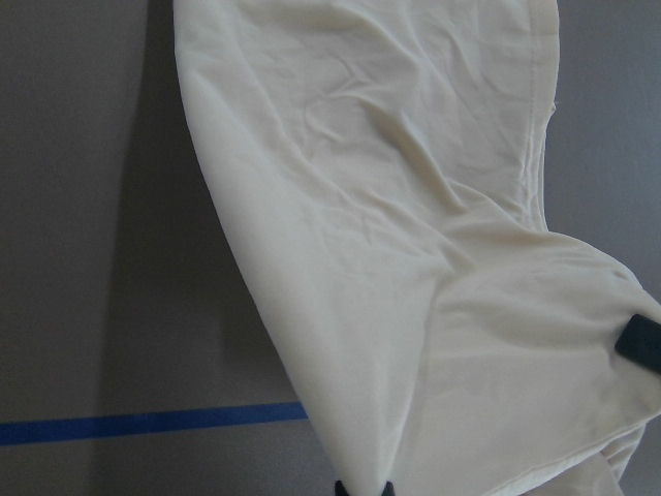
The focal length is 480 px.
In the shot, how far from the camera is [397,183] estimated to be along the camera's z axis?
0.993 feet

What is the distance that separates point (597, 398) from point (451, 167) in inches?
6.63

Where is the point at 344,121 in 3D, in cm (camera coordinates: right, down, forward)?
(0.8, -7.7, 28.7)

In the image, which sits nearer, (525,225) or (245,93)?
(245,93)

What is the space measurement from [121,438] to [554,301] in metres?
0.26

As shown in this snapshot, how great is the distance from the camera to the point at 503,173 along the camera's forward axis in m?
0.35

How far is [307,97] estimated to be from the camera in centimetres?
27.8

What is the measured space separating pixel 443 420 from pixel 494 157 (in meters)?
0.20

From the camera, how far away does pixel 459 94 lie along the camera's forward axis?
34.0cm

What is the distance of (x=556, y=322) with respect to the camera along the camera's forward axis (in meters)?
0.30

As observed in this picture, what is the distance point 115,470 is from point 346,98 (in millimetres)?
236

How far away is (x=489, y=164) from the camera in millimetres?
349

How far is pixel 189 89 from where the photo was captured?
0.24 meters

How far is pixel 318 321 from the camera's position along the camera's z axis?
173mm

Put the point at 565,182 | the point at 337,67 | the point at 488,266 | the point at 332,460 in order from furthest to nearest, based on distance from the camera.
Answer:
the point at 565,182
the point at 488,266
the point at 337,67
the point at 332,460

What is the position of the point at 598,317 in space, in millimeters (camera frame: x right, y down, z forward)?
(163, 41, 292)

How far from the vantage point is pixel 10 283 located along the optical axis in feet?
0.71

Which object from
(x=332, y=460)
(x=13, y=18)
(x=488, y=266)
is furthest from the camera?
(x=488, y=266)

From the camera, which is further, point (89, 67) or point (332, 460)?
point (89, 67)

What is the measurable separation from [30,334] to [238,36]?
0.18 m

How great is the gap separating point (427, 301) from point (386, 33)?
0.17 metres

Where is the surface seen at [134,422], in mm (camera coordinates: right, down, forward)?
(-98, 85, 239)

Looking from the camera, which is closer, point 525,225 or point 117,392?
point 117,392
